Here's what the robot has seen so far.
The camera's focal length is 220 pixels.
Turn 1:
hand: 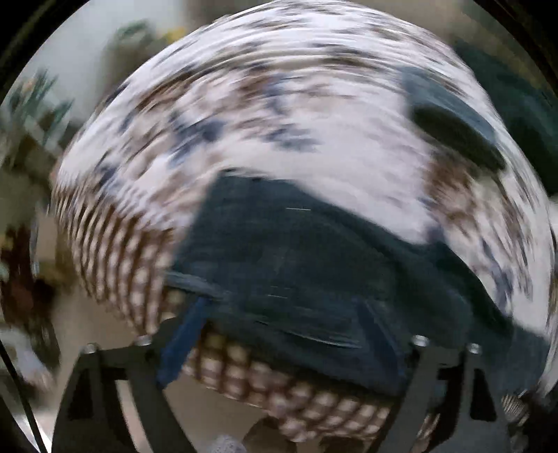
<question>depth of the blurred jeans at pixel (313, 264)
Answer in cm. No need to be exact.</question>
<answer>approx. 25 cm</answer>
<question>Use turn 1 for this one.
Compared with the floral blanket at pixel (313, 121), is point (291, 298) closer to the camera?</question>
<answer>yep</answer>
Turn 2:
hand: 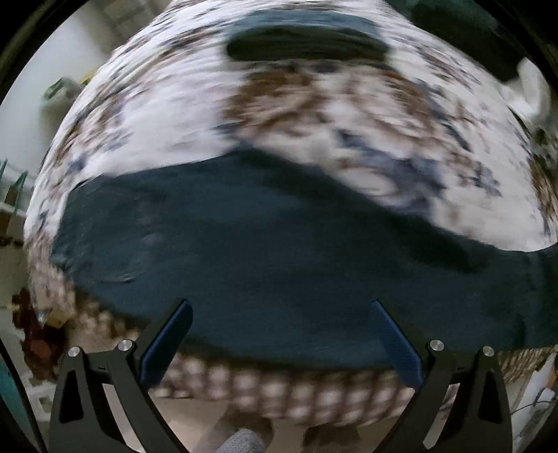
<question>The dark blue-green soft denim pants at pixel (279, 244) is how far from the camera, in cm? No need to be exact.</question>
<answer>approx. 23 cm</answer>
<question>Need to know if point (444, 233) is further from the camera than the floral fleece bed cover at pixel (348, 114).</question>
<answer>nope</answer>
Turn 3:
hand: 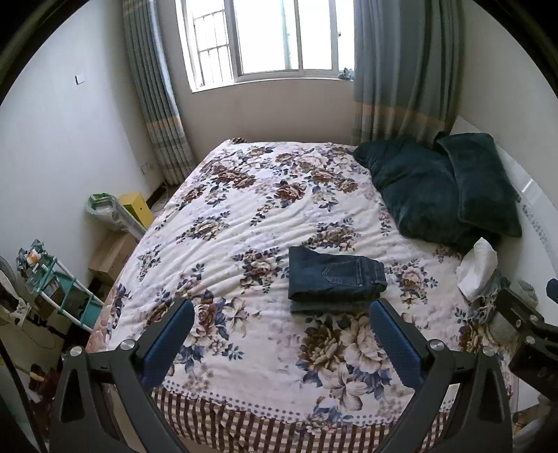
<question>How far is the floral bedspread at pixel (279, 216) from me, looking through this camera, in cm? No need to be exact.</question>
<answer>approx. 99 cm</answer>
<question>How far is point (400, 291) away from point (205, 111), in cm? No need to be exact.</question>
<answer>approx. 208 cm</answer>
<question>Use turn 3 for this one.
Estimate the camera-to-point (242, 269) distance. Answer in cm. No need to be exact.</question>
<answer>approx. 80 cm</answer>
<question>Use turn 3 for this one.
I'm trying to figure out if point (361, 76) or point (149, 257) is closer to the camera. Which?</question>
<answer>point (149, 257)</answer>
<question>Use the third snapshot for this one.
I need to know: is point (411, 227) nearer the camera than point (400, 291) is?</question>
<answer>nope</answer>
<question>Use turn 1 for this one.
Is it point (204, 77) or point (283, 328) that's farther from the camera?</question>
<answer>point (204, 77)</answer>
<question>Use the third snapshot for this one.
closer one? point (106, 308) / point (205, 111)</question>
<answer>point (106, 308)</answer>
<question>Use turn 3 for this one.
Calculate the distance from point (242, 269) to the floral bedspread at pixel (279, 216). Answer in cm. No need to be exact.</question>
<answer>approx. 32 cm</answer>
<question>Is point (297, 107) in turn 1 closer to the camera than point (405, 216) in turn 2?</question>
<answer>nope</answer>
